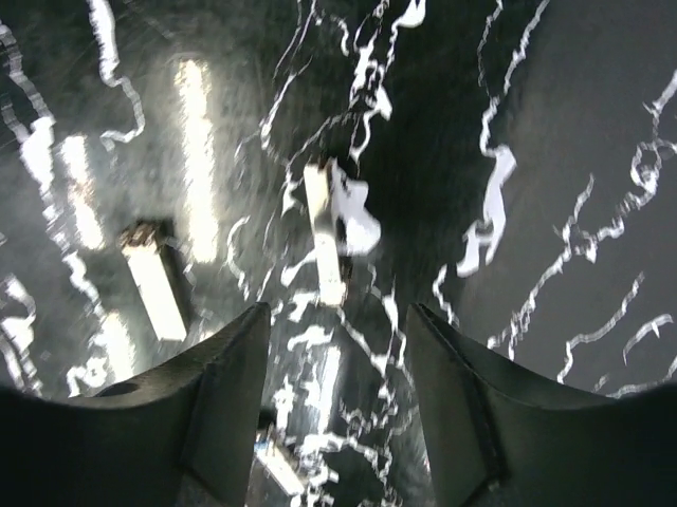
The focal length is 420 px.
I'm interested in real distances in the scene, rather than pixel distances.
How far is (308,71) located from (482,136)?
0.207 ft

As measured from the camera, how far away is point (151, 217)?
173mm

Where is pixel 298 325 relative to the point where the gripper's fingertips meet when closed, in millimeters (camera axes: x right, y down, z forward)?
(-19, 12, 44)

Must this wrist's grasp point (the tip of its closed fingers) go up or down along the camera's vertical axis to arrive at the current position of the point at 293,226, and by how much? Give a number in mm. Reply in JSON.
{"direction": "up", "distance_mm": 32}

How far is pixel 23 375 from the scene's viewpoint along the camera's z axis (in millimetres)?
235

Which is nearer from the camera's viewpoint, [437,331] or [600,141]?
[437,331]

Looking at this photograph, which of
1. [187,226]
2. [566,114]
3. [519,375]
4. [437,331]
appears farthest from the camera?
[187,226]

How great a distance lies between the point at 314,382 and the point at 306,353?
0.020m

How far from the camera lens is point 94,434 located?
0.046 m

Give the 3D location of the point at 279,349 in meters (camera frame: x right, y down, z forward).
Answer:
(-0.031, 0.044, 0.202)

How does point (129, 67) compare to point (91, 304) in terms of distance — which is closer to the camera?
point (129, 67)

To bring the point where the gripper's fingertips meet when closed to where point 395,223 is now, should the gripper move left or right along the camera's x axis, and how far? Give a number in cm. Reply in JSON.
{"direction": "right", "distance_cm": 2.2}

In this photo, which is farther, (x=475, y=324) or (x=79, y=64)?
(x=475, y=324)

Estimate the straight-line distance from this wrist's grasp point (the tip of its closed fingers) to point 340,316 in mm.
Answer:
39

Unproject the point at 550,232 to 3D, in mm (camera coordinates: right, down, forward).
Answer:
(79, -10, 156)

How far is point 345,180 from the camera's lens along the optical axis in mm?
155

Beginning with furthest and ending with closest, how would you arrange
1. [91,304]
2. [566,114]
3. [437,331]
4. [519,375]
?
1. [91,304]
2. [566,114]
3. [437,331]
4. [519,375]

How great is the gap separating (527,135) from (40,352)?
0.852 feet

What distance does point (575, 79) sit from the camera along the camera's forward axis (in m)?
0.130

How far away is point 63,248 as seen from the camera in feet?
0.611

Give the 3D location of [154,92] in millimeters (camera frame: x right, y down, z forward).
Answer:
(-67, -59, 146)

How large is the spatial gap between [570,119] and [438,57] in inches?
1.92

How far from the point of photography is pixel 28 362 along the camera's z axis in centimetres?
22.9

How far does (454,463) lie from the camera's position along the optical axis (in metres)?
0.088

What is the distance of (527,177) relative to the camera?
0.147 meters

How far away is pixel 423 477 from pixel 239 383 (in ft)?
0.599
